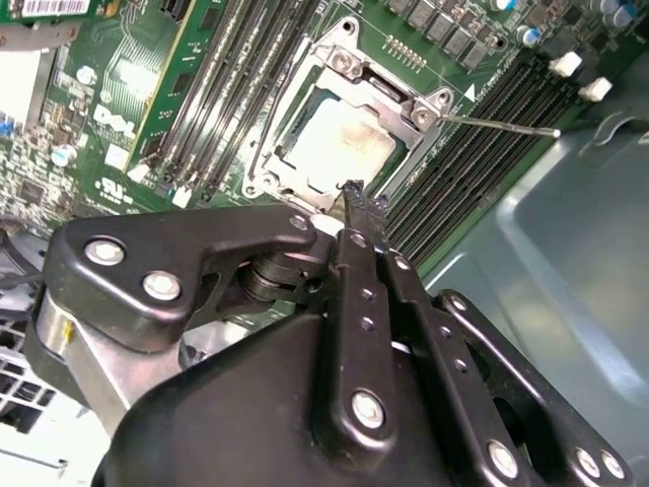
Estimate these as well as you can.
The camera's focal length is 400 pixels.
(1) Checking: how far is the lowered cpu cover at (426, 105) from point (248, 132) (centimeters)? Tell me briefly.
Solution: Going straight from the lowered cpu cover at (426, 105) to point (248, 132) covers 8.7 cm.
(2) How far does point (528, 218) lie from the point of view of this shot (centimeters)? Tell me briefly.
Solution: The range from the camera to point (528, 218) is 20.4 cm.
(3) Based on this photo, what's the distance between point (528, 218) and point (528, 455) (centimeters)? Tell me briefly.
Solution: The Euclidean distance from point (528, 218) to point (528, 455) measures 14.3 cm.
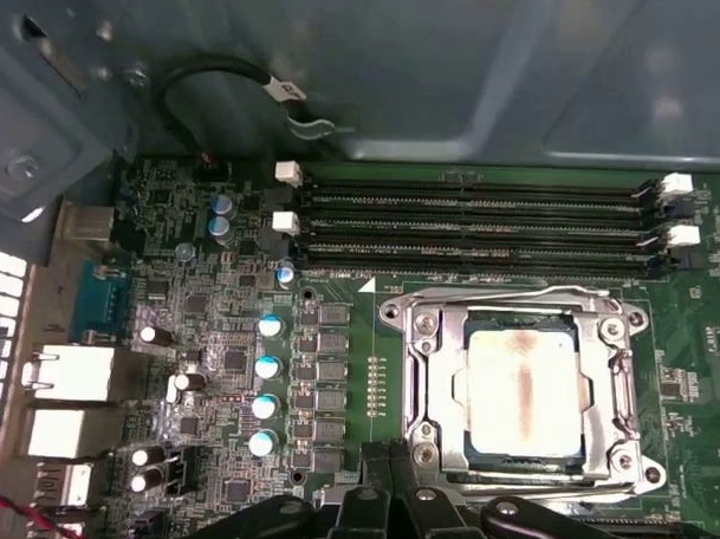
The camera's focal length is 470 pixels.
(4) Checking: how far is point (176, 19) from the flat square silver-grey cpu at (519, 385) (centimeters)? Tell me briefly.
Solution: Going straight from point (176, 19) to the flat square silver-grey cpu at (519, 385) covers 15.6 cm.
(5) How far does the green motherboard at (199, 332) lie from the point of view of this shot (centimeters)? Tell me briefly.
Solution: The range from the camera to the green motherboard at (199, 332) is 17.7 cm.
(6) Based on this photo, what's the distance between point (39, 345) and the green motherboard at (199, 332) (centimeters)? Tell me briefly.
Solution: The Euclidean distance from point (39, 345) to the green motherboard at (199, 332) measures 5.1 cm.
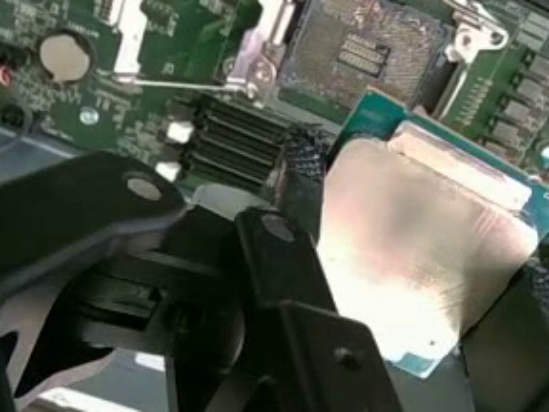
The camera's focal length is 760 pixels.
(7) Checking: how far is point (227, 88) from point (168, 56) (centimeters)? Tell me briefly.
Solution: Going straight from point (227, 88) to point (168, 56) covers 2.8 cm.
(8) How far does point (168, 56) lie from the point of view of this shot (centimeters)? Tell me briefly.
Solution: The range from the camera to point (168, 56) is 33.1 cm.
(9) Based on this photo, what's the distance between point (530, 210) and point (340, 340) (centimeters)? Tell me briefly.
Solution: The Euclidean distance from point (530, 210) to point (340, 340) measures 7.9 cm.
